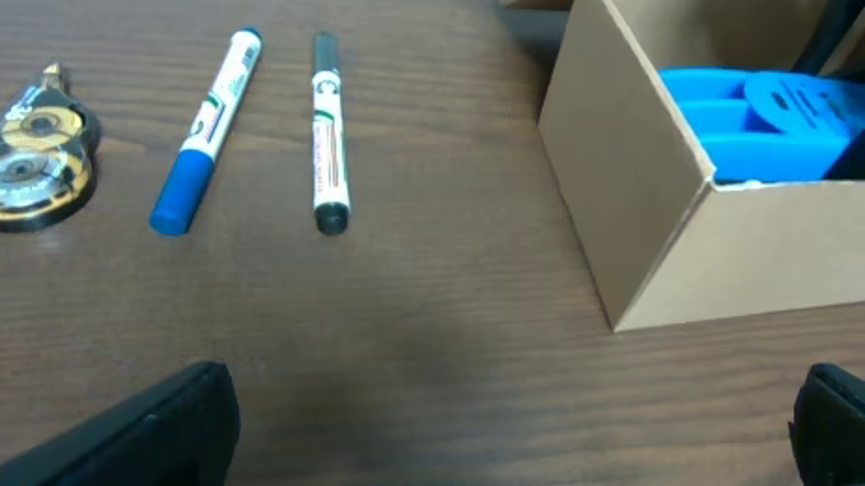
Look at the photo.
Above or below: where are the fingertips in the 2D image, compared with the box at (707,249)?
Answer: The fingertips appear below the box at (707,249) in the 2D image.
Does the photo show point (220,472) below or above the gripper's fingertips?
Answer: In the photo, point (220,472) is below the gripper's fingertips.
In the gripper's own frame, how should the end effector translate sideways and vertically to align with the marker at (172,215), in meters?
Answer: Move the gripper 0.139 metres left and 0.049 metres down.
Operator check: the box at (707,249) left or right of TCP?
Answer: I'd say right.
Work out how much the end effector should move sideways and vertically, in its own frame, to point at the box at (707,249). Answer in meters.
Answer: To line the gripper up with the box at (707,249) in its own frame, it should move 0.075 metres right and 0.051 metres down.
